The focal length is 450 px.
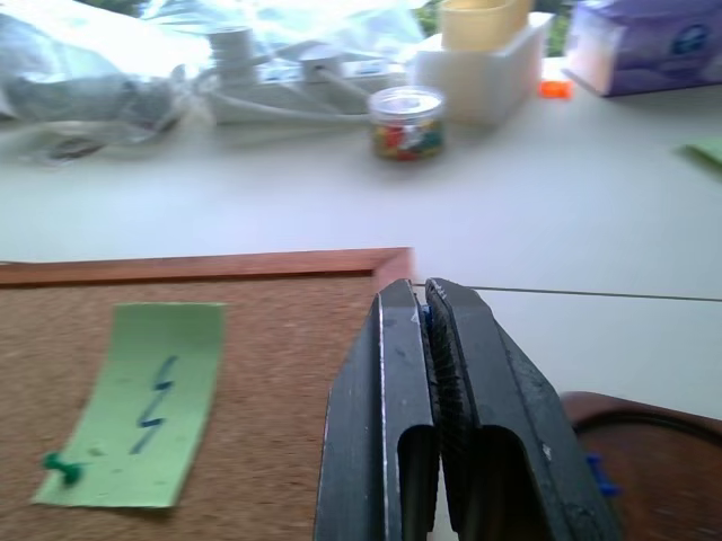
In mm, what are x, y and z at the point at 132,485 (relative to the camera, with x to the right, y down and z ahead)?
(-76, 74, 150)

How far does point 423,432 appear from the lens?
0.059 metres

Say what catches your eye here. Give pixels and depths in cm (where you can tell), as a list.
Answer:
- green pushpin [60, 464]: 15.1 cm
- blue pushpin [598, 473]
- reddish-brown tray [667, 450]

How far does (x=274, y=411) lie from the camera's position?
0.169 meters

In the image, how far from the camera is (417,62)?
354 millimetres

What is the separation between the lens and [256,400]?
0.173 meters

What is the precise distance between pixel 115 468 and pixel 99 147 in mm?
355

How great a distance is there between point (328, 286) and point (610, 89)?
1.073 feet

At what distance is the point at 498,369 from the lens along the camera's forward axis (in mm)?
65

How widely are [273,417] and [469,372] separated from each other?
0.393ft

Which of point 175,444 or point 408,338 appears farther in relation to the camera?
point 175,444

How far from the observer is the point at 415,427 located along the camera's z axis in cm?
5.9

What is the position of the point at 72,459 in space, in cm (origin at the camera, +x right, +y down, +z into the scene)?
(-10.3, 6.9, 16.0)

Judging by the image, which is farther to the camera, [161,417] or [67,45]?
[67,45]

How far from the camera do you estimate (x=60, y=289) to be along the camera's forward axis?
0.784ft

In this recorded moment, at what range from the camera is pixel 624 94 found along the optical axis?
1.273 feet

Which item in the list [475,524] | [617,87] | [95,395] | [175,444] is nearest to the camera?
[475,524]

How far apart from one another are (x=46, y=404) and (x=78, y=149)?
0.316 m
